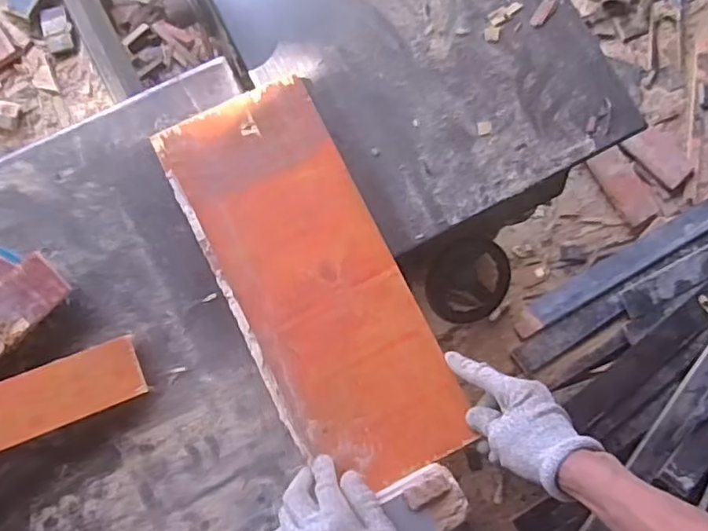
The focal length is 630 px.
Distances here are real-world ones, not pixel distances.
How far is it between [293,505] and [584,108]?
550 millimetres

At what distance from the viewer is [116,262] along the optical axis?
694 millimetres

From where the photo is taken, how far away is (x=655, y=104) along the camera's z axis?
5.154 ft

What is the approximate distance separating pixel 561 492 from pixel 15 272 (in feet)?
1.88

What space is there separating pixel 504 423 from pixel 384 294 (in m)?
0.18

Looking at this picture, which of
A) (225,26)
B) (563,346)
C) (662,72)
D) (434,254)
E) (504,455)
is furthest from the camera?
(662,72)

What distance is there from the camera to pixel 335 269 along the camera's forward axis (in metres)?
0.69

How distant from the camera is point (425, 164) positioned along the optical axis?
720 mm

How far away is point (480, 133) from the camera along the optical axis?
723 millimetres

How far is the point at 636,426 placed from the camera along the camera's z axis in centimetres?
134.8

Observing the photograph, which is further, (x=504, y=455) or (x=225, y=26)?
(x=225, y=26)

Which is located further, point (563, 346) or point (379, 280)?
point (563, 346)

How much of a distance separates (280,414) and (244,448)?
2.12 inches

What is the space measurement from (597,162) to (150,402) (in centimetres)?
123.3

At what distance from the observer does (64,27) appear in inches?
31.04

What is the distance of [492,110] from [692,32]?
114.9 cm

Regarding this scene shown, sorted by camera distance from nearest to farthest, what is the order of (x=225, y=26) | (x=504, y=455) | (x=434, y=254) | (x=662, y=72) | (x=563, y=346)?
1. (x=504, y=455)
2. (x=225, y=26)
3. (x=434, y=254)
4. (x=563, y=346)
5. (x=662, y=72)

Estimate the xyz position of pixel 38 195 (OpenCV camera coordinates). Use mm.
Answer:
(-351, -78, 700)

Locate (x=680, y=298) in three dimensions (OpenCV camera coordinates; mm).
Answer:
(725, 72, 1400)

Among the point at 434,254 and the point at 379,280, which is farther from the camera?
the point at 434,254

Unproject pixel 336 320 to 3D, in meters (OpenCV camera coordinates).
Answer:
(-0.019, 0.060, 0.681)

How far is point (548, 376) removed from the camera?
4.826ft

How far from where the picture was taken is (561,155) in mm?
732
